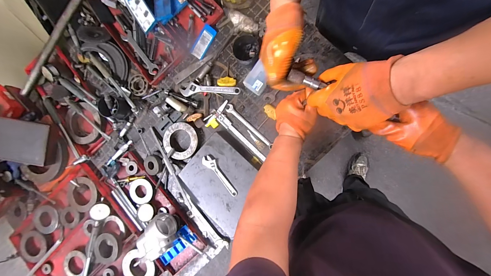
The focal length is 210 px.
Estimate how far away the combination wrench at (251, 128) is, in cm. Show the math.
Edge pixels: (226, 105), (270, 148)
Actual size across the line of sight ≈ 18.3 cm
Size in the image = √((270 - 226)² + (148 - 105)²) = 62 px
Distance from the camera = focal length × actual size / size in the image = 210 × 18.3 / 62 = 62.0 cm
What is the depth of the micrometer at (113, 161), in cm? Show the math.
Edge pixels: (133, 142), (102, 174)
Actual size across the line of sight ≈ 14.5 cm
Size in the image = √((133 - 102)² + (174 - 142)²) = 45 px
Distance from the camera = focal length × actual size / size in the image = 210 × 14.5 / 45 = 67.7 cm
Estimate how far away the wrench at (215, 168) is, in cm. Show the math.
Edge pixels: (202, 156), (237, 194)
Actual size across the line of sight ≈ 14.9 cm
Size in the image = √((237 - 202)² + (194 - 156)²) = 52 px
Distance from the camera = focal length × actual size / size in the image = 210 × 14.9 / 52 = 60.2 cm
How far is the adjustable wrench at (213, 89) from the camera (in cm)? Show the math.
Edge pixels: (179, 90), (239, 87)
Actual size across the line of sight ≈ 18.4 cm
Size in the image = √((239 - 179)² + (90 - 87)²) = 60 px
Distance from the camera = focal length × actual size / size in the image = 210 × 18.4 / 60 = 64.4 cm
